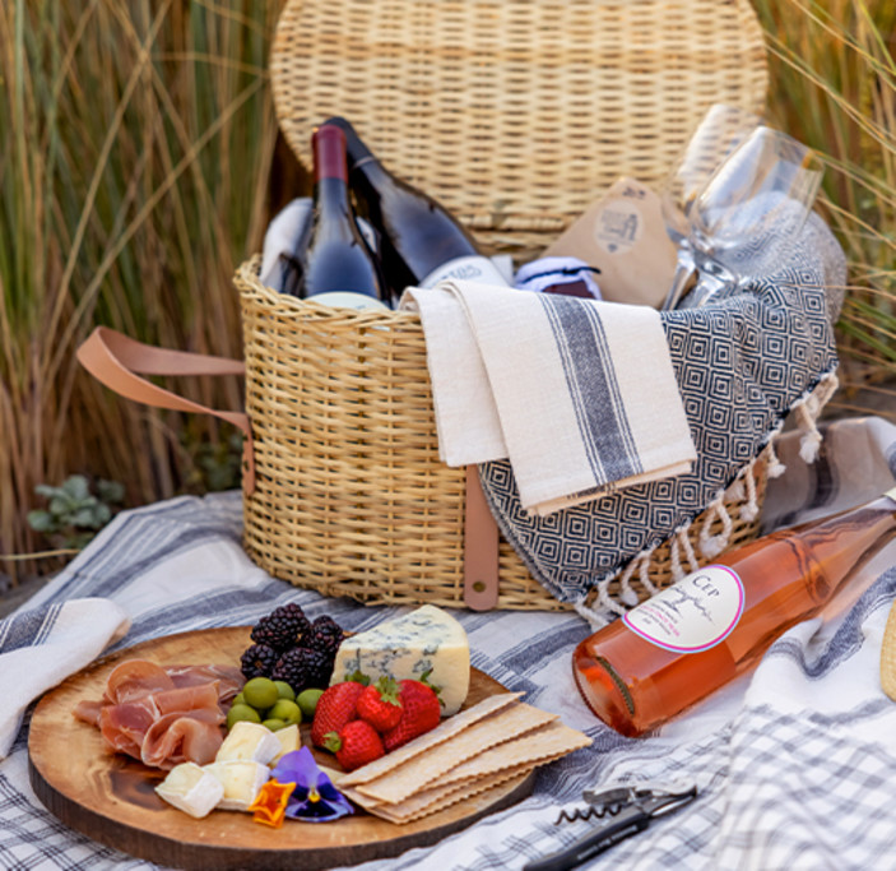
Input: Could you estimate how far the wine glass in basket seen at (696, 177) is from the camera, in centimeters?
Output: 132.5
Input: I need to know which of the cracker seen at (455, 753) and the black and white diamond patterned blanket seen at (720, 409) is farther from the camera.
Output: black and white diamond patterned blanket
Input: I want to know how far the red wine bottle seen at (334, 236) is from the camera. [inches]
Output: 55.7
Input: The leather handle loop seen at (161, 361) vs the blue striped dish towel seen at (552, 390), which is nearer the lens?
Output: blue striped dish towel
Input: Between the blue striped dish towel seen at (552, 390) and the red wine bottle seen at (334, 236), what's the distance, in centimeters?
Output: 32.1
